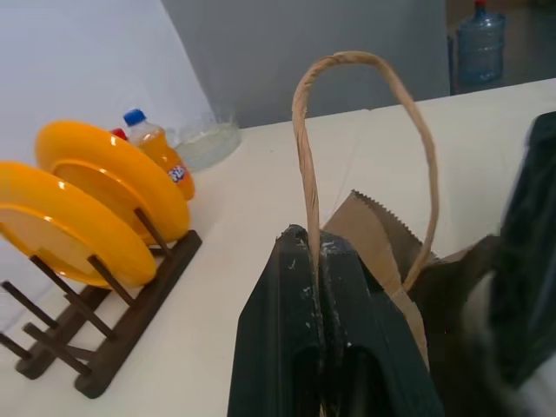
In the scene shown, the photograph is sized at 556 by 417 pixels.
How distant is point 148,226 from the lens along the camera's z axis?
1.213 feet

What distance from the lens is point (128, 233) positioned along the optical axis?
303 mm

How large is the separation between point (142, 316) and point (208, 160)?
33.7cm

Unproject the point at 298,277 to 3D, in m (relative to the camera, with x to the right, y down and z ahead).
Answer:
(0.004, 0.013, 0.069)

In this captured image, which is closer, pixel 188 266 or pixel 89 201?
pixel 89 201

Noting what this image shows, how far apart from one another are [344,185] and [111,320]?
317 millimetres

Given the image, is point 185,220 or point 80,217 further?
point 185,220

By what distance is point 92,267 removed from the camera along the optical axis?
34.2 centimetres

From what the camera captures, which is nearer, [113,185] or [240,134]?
[113,185]

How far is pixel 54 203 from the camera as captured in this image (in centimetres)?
27.5

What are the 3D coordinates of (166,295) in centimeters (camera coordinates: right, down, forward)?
(-12.4, 9.4, 38.1)

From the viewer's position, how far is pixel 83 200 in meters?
0.28

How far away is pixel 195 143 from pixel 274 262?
0.57 meters

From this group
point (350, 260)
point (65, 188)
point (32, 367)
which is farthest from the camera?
point (32, 367)

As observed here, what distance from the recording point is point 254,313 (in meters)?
0.06

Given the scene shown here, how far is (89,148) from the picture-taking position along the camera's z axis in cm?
32.0

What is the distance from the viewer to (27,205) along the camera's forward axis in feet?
0.91

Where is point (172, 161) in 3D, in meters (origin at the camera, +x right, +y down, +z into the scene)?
(-0.157, -0.074, 0.509)

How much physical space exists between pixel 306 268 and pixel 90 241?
279 mm

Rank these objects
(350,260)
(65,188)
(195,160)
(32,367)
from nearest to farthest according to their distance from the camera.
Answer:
(350,260)
(65,188)
(32,367)
(195,160)

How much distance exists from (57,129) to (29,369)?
246 mm

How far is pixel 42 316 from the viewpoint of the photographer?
36.2 cm

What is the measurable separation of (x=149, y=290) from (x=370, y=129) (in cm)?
38.8
